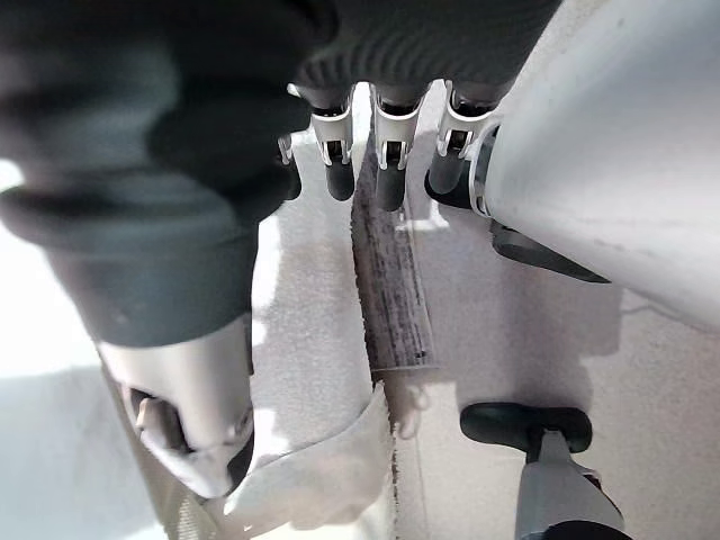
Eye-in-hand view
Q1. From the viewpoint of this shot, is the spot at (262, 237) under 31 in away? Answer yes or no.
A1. Yes

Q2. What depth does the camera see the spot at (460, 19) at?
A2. Approximately 2.9 in

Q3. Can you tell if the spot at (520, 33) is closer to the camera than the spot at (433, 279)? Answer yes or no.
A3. Yes

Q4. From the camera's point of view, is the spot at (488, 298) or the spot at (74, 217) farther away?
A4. The spot at (488, 298)

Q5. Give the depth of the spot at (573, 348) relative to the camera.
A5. Approximately 23.5 in

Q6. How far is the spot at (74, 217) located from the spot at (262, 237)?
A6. Approximately 13.5 in

